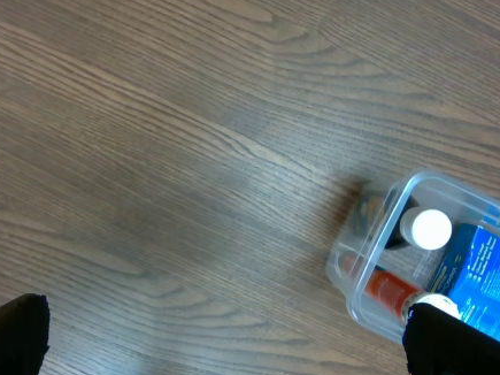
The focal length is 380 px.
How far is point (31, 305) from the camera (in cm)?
8.8
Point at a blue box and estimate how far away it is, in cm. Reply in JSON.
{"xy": [489, 275], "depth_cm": 35.6}
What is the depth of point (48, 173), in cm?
35.9
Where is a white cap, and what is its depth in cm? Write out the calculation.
Position in the image: (424, 222)
Endpoints: (422, 247), (428, 209)
Size in pixels = √((428 - 422)² + (247 - 209)²) = 38 px
Physical size ≈ 2.8 cm
Depth = focal length × physical size / size in pixels = 380 × 2.8 / 38 = 28.0 cm
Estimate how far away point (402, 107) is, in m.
0.381
